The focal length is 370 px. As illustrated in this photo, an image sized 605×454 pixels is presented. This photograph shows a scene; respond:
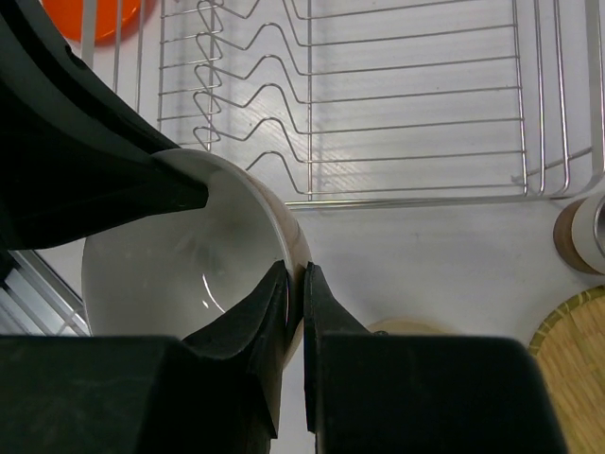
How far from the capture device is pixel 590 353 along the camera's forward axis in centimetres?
31.5

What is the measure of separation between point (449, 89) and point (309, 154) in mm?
152

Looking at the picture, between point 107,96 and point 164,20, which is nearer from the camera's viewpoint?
point 107,96

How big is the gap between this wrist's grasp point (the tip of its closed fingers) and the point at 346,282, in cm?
22.9

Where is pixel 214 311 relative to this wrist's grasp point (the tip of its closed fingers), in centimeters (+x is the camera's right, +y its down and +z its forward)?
(-4.6, 2.8, 4.9)

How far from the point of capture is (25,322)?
0.44 metres

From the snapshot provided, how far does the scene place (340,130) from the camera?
382mm

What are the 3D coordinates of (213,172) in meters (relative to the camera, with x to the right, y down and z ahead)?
(-0.044, -0.024, 0.169)

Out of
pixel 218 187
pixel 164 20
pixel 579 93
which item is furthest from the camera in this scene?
pixel 164 20

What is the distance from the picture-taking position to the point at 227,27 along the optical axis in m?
0.42

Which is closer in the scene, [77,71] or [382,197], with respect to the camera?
[77,71]

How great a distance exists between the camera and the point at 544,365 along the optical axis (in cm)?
31.6

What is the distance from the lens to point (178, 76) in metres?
0.43

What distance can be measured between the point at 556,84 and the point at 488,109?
0.210 ft

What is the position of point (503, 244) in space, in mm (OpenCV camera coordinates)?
(180, 18, 343)

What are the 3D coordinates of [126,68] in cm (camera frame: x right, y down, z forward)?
(-22.3, -18.9, 44.6)

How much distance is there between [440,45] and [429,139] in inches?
3.78

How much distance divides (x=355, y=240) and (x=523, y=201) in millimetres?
159

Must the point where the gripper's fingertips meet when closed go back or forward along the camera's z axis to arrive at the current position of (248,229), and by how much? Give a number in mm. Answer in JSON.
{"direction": "forward", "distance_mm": 44}

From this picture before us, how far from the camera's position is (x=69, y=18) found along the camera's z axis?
1.509ft

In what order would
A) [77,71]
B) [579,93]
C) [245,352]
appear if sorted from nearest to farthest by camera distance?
1. [245,352]
2. [77,71]
3. [579,93]

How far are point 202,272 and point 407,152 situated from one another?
24.8 centimetres

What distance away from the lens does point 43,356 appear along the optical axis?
0.03m

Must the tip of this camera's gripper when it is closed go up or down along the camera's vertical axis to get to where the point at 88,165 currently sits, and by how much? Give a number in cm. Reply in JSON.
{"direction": "up", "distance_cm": 4.0}

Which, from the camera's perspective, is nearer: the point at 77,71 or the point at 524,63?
the point at 77,71

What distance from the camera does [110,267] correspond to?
178 mm

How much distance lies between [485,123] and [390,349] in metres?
0.38
